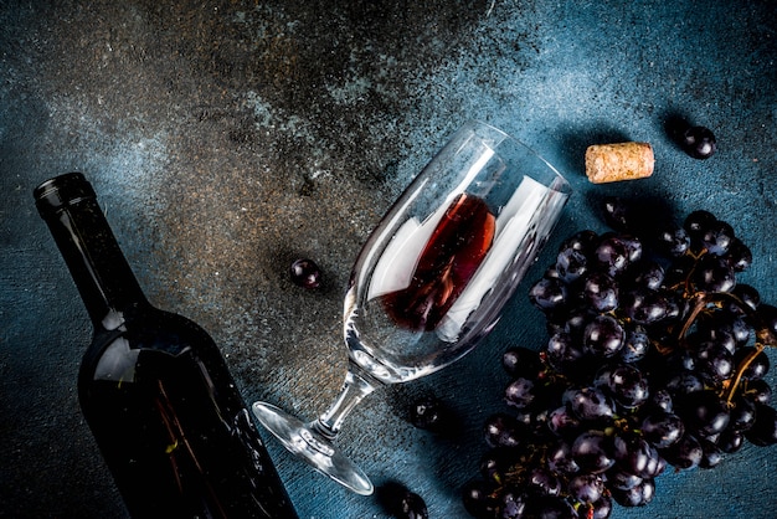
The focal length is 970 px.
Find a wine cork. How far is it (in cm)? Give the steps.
Pixel: (618, 162)
Edges: (586, 165), (654, 159)
Size in pixels = sqrt((654 - 586)^2 + (165 - 159)^2) = 68 px
Physical size: about 4.0 cm
Depth = focal length * physical size / size in pixels = 970 * 4.0 / 68 = 57.1 cm
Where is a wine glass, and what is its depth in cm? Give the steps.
Pixel: (431, 278)
Edges: (304, 457), (528, 148)
Size in pixels = sqrt((528 - 304)^2 + (457 - 148)^2) = 382 px
Physical size: about 19.4 cm
Depth = focal length * physical size / size in pixels = 970 * 19.4 / 382 = 49.3 cm
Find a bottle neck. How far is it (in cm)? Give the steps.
Pixel: (89, 248)
Edges: (55, 178), (123, 319)
Size in pixels = sqrt((123 - 55)^2 + (319 - 178)^2) = 157 px
Physical size: about 7.6 cm
Depth = focal length * physical size / size in pixels = 970 * 7.6 / 157 = 47.0 cm
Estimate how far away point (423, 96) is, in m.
0.594
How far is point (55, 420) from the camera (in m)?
0.597
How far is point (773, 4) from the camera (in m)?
0.590
